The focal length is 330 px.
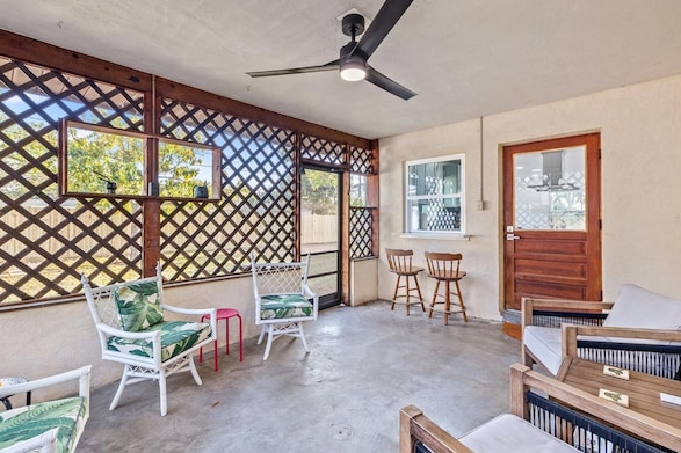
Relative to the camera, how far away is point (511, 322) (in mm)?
3387

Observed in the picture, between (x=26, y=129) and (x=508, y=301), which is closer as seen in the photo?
(x=26, y=129)

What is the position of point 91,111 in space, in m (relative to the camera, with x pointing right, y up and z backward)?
(-1.82, 0.84, -2.38)

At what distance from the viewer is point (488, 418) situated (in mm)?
1915

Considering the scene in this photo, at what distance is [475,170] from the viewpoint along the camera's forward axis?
12.6ft

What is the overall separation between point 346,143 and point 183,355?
3178 mm

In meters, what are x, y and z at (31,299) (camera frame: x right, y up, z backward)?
(-1.99, -0.47, -2.14)

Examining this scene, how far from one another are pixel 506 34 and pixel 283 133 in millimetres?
2371

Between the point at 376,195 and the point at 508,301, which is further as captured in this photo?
the point at 376,195

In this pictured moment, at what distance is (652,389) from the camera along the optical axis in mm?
1328

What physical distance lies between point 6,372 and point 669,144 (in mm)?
5059

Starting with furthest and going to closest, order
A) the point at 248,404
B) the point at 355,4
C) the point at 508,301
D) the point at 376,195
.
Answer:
the point at 376,195 > the point at 508,301 > the point at 248,404 > the point at 355,4

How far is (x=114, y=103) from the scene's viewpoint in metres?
2.49

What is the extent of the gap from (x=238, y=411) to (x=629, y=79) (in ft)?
12.9

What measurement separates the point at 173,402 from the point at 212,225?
150 centimetres

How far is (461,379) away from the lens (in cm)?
239

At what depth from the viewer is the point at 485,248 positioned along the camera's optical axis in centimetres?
376

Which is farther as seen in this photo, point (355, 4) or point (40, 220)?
point (40, 220)

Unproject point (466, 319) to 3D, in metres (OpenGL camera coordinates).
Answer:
(1.46, -1.06, -3.75)

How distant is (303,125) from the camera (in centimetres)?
386

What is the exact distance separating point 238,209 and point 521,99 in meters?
3.00

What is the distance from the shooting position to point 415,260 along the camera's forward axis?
14.6ft

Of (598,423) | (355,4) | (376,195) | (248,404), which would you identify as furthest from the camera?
(376,195)
